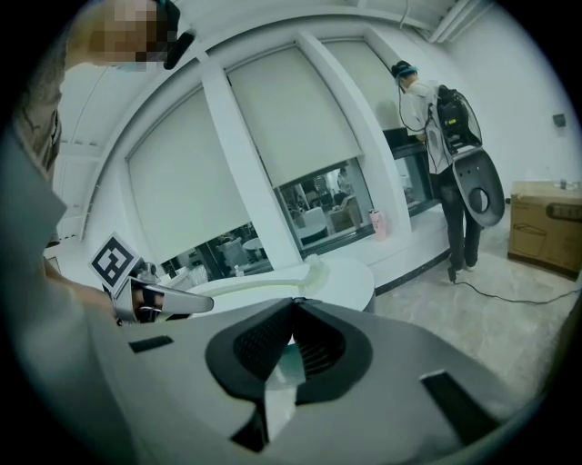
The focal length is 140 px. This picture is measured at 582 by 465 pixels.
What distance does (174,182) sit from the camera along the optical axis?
106.6 cm

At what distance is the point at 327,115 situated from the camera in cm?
89.8

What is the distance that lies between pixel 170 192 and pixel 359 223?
1.930 meters

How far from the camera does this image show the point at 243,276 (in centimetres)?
102.5

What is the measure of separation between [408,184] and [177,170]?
2384 millimetres

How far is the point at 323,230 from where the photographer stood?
133.1 cm

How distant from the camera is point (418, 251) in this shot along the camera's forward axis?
87.8cm

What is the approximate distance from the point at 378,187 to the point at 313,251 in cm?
78.6

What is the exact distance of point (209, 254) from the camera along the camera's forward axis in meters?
1.379

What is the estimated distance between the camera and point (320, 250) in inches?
48.06

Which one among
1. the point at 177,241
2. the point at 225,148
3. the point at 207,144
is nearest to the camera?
the point at 225,148

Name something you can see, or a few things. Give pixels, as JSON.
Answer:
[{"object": "brush", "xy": [265, 285]}]

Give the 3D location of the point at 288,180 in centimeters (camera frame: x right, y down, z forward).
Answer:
(-3.3, -39.5, 102.0)

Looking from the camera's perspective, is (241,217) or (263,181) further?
(241,217)

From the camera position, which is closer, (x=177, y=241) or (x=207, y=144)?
(x=207, y=144)

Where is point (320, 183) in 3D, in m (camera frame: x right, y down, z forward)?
(0.256, -0.454, 1.232)

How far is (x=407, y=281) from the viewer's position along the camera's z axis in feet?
3.064

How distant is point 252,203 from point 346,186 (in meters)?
0.874
